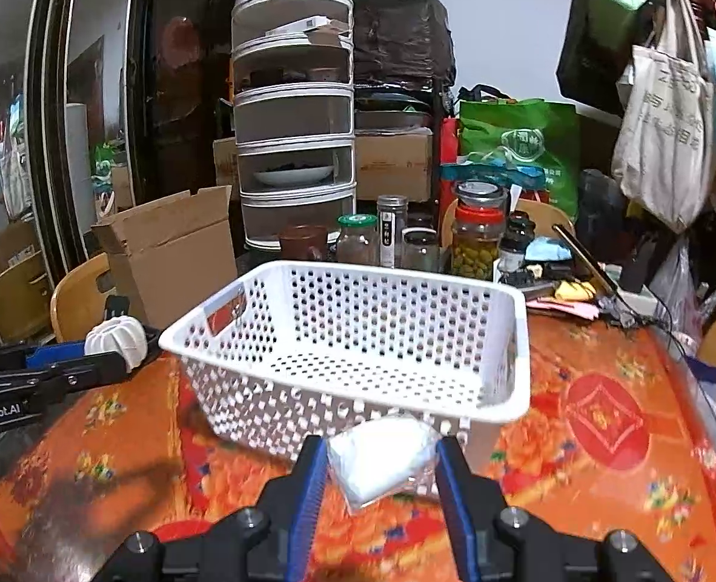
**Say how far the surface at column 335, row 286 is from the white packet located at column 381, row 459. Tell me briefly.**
Looks like 29.9 cm.

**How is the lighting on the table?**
The table is lit fairly brightly, with a shiny glare at the lower left.

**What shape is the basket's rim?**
Rectangular with rounded corners

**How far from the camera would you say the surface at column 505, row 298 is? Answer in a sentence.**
The surface at column 505, row 298 sits about 33.0 cm away.

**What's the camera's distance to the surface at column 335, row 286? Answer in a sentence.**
I'd say 40.2 cm.

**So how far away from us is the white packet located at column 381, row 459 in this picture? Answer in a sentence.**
It's about 11.0 cm away.

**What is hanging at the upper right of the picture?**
It is a pale cloth tote bag with writing on it.

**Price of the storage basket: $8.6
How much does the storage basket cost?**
$8.6

